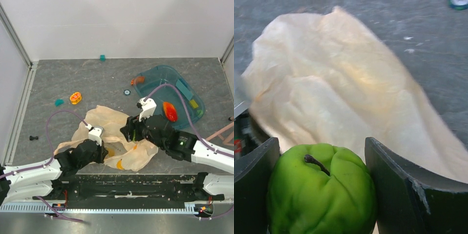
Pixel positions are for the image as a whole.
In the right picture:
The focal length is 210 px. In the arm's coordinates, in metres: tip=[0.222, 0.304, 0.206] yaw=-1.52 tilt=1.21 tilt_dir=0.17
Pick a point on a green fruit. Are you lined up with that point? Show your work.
Green fruit: pixel (321, 195)
Spot straight below the gripper: (363, 164)
Gap right in the picture ≈ 0.014 m (measured in the arm's xy plane; from this camera angle, the point appears left of the landing spot)
Gap up in the picture ≈ -0.034 m
Picture right, in the arm's axes = (cos(yaw), sin(yaw)) = (cos(-1.52), sin(-1.52)) = (0.051, -0.999)
Picture up, in the arm's axes = (-sin(yaw), cos(yaw)) = (0.999, 0.051)
Move = gap right × picture right + gap up × picture up = 0.014 × (0.051, -0.999) + (-0.034) × (0.999, 0.051) = (-0.033, -0.016) m
New position = tip + move = (0.222, 0.304) + (-0.033, -0.016) = (0.189, 0.288) m
Distance to move = √((-0.033)² + (-0.016)²) = 0.037 m
Lined up (within 0.02 m)? 0.037 ≥ 0.02, so no
